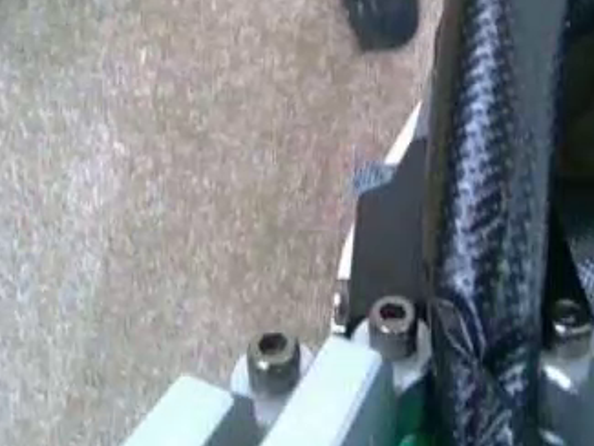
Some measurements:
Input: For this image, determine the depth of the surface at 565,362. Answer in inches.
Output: about 3.6 inches
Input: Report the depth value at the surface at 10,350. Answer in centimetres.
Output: about 32.6 centimetres
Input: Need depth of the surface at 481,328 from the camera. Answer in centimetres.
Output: about 8.9 centimetres
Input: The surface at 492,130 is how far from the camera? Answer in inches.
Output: about 3.6 inches
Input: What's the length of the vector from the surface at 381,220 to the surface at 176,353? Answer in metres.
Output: about 0.241 metres
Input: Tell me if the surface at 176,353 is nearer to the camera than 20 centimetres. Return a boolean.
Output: false
